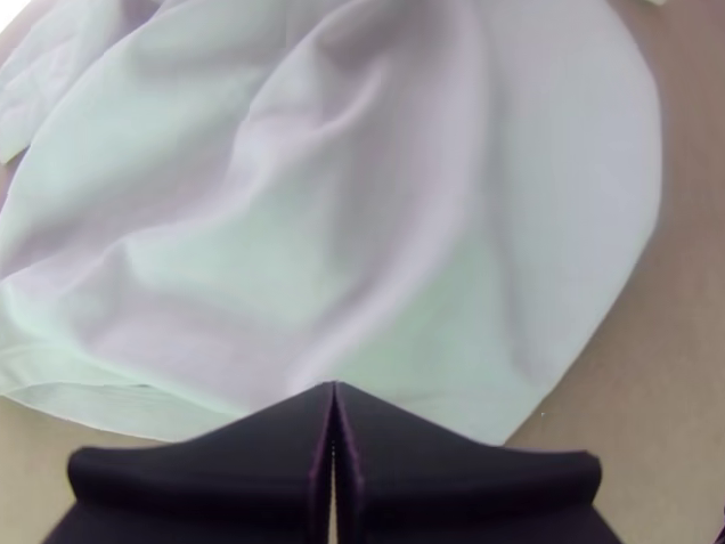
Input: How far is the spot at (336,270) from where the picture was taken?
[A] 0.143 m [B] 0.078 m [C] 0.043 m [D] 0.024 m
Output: A
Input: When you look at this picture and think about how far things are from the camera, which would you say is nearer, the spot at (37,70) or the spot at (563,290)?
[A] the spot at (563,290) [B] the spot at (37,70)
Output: A
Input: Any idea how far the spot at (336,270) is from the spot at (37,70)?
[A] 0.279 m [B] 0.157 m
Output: A
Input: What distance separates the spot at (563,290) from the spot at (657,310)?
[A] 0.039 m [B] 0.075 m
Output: B
